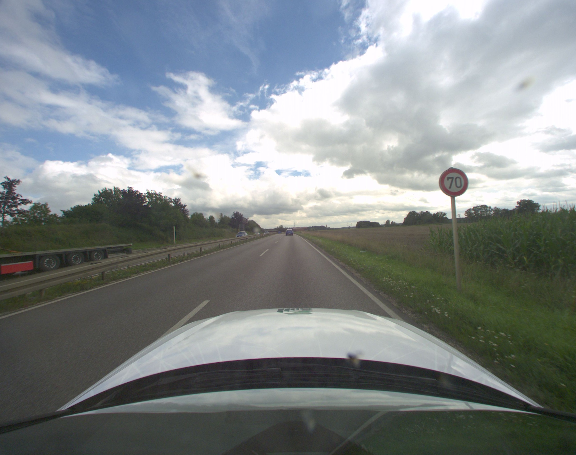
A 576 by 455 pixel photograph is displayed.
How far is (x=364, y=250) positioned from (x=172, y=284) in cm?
1314

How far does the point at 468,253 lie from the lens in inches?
375

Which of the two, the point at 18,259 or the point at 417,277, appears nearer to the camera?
the point at 417,277

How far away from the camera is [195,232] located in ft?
195

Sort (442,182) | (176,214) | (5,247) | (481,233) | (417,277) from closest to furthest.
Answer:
(442,182) → (417,277) → (481,233) → (5,247) → (176,214)

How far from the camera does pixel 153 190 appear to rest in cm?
3880

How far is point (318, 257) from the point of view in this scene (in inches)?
451

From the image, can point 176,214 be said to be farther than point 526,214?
Yes

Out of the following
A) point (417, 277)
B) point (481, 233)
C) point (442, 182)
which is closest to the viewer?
point (442, 182)

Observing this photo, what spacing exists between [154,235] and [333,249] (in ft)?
123

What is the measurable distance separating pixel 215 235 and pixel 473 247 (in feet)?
226

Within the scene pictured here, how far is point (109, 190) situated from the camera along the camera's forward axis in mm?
44002

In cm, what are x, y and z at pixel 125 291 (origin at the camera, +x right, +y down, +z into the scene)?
(-443, 172, 573)

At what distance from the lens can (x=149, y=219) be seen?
38.3 m

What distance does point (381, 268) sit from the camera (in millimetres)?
6938

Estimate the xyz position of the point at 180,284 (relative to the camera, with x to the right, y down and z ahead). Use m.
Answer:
(-3.22, 1.67, 6.20)

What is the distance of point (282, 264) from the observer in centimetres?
926

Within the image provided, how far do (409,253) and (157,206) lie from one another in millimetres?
41045

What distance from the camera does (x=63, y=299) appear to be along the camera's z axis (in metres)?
5.23

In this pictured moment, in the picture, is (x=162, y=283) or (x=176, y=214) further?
(x=176, y=214)

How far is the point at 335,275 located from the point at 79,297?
6.88m

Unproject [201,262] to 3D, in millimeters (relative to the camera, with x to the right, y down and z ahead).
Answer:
(-4536, 1775, 10813)

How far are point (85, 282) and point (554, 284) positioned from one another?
12.4 metres
